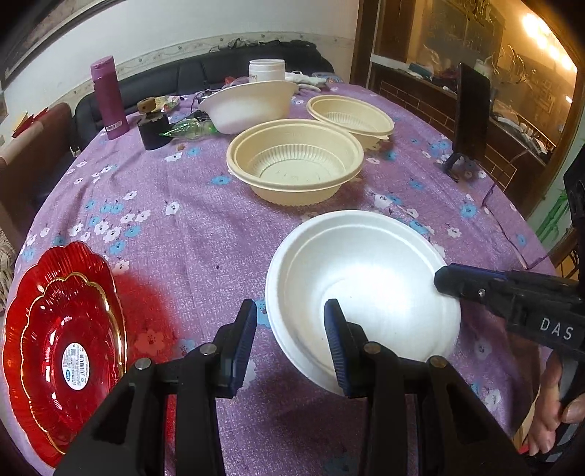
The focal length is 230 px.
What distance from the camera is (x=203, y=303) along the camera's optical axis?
164mm

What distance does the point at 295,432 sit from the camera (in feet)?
0.35

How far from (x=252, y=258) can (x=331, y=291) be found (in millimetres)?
74

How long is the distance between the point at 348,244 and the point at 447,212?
0.19 meters

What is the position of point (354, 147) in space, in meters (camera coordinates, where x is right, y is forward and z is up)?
(0.071, 0.229, 0.112)

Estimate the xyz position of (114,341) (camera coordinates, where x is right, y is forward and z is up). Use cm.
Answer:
(-11.7, 10.5, -6.3)

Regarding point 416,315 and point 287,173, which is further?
point 287,173

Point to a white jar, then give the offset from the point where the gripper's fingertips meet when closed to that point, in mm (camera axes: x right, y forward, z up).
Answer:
(267,69), offset (-53, 247, 421)

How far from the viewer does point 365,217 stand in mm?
165

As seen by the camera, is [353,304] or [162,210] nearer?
[353,304]

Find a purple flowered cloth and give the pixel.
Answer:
(175, 234)

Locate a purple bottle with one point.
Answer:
(110, 98)

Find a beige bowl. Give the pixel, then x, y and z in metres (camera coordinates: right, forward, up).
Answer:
(295, 161), at (0.006, 0.282, 0.113)

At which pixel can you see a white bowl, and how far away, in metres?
[366, 278], 0.168 metres

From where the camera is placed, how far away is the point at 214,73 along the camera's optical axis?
3.388ft

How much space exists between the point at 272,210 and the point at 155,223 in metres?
0.13

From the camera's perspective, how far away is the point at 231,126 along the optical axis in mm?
270

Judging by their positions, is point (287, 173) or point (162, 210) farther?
point (287, 173)

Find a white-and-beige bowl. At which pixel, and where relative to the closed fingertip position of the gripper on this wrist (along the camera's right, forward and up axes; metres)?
(248, 104), offset (-0.055, 0.113, 0.217)

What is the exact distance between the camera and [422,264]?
0.15 m

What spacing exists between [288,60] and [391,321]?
163.1 centimetres

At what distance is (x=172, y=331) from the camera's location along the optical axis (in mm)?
146

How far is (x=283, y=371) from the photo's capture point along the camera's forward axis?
5.33 inches
